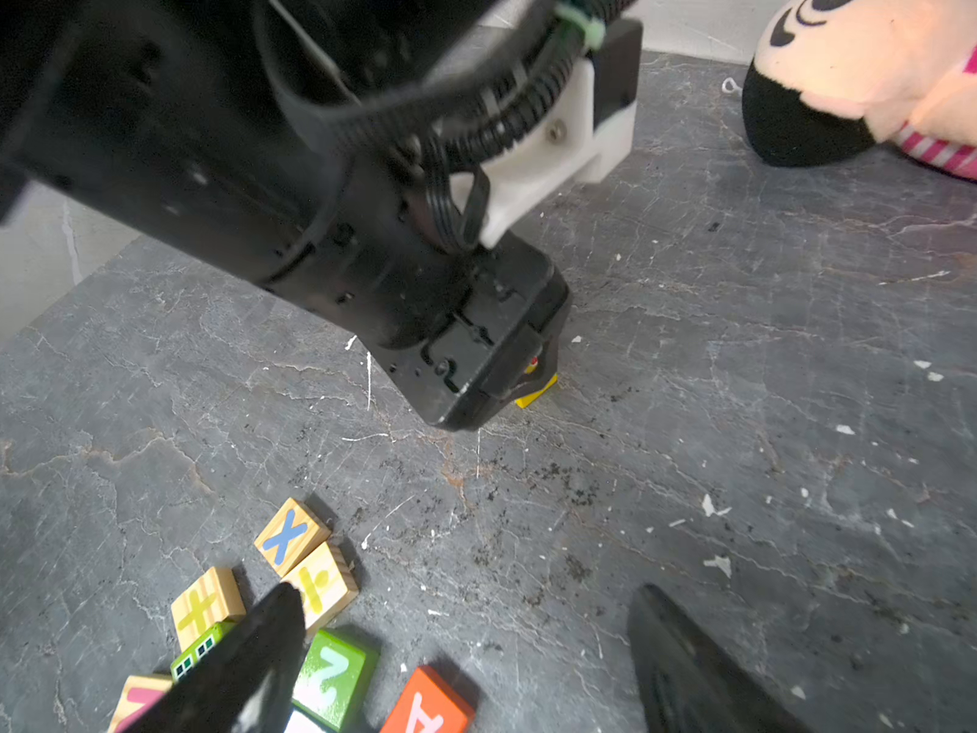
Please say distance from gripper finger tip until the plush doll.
339 millimeters
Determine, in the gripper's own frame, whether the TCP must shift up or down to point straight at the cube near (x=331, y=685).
down
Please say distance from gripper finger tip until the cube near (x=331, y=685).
143 millimeters
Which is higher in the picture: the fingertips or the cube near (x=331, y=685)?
the fingertips
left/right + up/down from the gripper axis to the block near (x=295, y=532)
left 100 millimeters, down 93 millimeters
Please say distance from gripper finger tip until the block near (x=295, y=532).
171 millimeters
